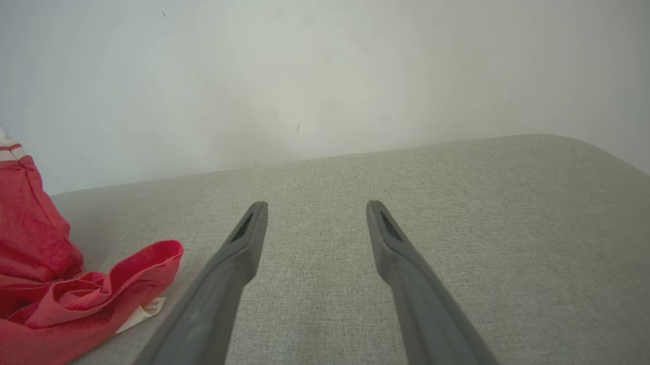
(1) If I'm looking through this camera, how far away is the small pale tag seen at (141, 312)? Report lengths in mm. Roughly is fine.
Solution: 183
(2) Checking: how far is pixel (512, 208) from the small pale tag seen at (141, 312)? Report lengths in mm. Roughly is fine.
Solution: 318
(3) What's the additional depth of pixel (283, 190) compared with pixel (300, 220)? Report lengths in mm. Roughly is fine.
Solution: 56
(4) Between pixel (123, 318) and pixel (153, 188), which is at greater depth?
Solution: pixel (153, 188)
